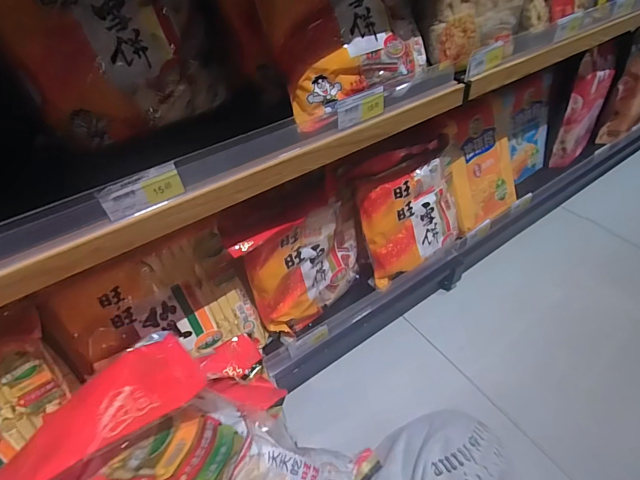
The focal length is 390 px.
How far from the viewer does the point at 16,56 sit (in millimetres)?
458

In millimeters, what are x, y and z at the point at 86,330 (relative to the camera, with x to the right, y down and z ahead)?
(-319, 124, 552)

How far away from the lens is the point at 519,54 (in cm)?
65.2

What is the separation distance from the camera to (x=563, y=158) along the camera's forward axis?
101.3cm

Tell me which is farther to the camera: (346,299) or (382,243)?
(346,299)

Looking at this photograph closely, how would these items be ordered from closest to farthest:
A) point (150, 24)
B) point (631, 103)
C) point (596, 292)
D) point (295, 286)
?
1. point (150, 24)
2. point (295, 286)
3. point (596, 292)
4. point (631, 103)

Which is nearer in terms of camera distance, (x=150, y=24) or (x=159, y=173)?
(x=159, y=173)

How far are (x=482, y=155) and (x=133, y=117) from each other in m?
0.673

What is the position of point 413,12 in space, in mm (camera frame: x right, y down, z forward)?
(144, -346, 576)

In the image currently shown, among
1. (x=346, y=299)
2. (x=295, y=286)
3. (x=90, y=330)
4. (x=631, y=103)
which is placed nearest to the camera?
(x=90, y=330)

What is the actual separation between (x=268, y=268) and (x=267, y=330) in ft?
0.486

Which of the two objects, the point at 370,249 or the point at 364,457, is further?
the point at 370,249

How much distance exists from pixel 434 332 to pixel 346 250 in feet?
0.866

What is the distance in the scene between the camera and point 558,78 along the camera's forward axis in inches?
34.82

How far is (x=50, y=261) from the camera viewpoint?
38.6cm

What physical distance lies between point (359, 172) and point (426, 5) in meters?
0.268

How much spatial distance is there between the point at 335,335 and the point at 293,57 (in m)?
0.452

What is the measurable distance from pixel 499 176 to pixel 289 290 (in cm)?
55.8

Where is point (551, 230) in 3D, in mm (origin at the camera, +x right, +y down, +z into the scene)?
(637, -27, 1017)

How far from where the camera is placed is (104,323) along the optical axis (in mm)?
562

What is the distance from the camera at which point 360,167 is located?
0.660 m

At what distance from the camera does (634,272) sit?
82.8 centimetres

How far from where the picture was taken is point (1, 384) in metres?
0.470
